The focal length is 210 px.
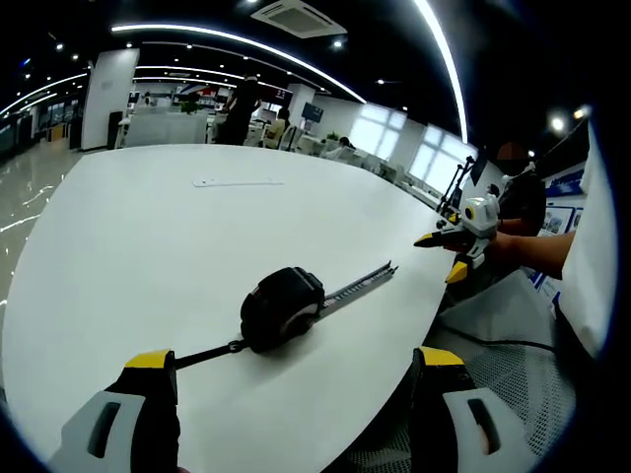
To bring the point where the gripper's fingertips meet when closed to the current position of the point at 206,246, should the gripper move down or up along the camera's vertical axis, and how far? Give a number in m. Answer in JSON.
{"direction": "up", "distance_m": 0.064}

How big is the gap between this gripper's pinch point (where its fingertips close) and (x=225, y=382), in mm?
113

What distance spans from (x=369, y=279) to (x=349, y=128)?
6581 mm

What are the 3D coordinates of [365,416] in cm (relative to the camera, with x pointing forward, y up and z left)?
(16.3, -17.7, -6.6)

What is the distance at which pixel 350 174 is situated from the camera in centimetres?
119.1

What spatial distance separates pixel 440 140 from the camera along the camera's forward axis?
3872 millimetres

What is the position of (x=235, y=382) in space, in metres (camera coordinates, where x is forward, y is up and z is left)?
(0.163, -0.127, 0.065)

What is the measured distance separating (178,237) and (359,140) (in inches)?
248.87

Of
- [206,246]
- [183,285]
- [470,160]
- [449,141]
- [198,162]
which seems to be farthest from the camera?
[449,141]

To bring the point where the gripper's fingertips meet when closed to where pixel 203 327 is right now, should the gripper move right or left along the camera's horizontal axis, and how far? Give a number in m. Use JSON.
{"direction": "left", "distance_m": 0.112}

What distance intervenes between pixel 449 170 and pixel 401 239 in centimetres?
499.0

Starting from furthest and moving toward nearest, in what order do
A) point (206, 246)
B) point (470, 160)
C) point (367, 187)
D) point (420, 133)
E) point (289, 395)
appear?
point (420, 133), point (470, 160), point (367, 187), point (206, 246), point (289, 395)

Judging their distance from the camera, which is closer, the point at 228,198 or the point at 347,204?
the point at 228,198

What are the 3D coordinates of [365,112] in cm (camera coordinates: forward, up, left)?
(515.7, 418.4, -189.9)

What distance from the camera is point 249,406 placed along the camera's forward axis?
0.487 ft

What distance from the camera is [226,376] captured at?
0.165 metres

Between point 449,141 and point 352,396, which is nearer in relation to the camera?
point 352,396

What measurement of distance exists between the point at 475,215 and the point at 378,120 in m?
6.256

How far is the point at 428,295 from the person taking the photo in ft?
1.273

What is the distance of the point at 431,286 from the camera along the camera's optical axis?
0.424 meters

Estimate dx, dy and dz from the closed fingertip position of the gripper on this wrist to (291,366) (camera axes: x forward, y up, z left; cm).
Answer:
(8.2, -6.5, 1.6)

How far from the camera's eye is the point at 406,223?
0.762 m

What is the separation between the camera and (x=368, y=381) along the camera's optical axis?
20.1 centimetres

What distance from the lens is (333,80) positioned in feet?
14.404

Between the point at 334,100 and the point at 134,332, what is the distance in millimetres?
7624

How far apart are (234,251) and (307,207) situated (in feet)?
0.930

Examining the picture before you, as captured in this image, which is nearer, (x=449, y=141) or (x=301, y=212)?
(x=301, y=212)
